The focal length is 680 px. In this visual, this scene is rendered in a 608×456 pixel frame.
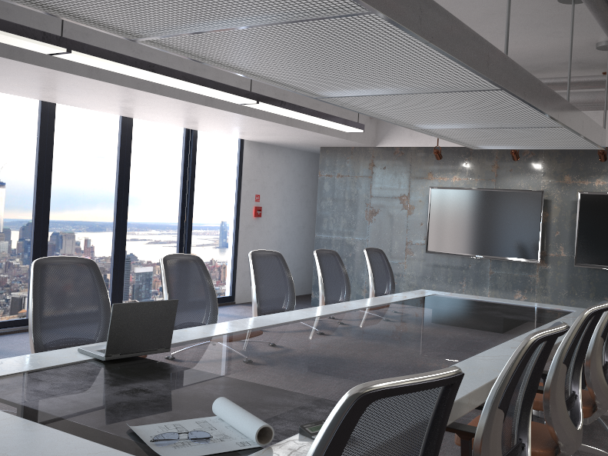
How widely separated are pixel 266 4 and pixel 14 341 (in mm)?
5683

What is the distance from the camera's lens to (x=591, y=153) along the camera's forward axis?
8568 millimetres

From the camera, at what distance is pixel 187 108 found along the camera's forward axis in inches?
292

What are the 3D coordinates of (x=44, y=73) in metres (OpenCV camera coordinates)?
(-2.18, -1.30, 5.80)

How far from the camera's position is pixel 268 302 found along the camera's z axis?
5.55 meters

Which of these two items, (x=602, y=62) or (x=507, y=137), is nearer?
(x=507, y=137)

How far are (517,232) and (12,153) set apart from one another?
20.4ft

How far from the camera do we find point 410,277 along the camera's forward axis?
32.7 feet

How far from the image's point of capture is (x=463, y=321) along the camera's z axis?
5145mm

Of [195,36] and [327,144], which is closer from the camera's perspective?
[195,36]

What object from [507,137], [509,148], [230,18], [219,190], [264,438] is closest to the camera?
[264,438]

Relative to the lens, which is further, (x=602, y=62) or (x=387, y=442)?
(x=602, y=62)

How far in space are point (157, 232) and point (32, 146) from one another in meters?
2.17

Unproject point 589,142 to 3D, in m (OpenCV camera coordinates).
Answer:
(2.72, -0.81, 6.35)

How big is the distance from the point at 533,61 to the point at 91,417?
262 inches

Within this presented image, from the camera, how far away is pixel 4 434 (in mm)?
2224

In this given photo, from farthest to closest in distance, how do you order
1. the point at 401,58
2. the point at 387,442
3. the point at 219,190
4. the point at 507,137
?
the point at 219,190 → the point at 507,137 → the point at 401,58 → the point at 387,442

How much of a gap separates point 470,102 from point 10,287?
5488 millimetres

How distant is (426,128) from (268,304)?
205 centimetres

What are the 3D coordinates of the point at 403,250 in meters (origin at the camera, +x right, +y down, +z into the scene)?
(1.48, 0.33, 10.02)

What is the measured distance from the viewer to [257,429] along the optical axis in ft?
7.28

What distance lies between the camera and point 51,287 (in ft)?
12.9

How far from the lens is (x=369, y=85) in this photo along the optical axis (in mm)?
4209
